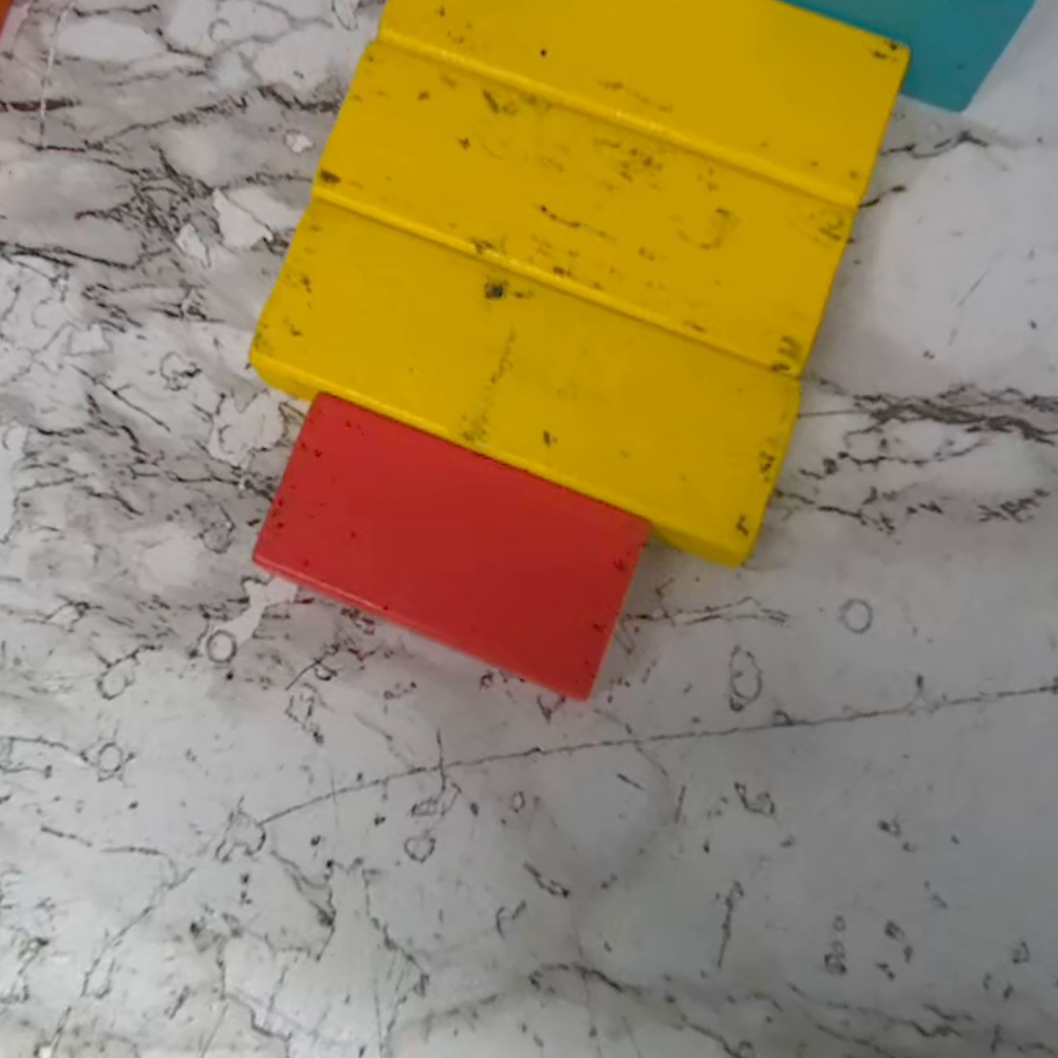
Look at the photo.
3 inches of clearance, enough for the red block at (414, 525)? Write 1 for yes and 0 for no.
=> 1
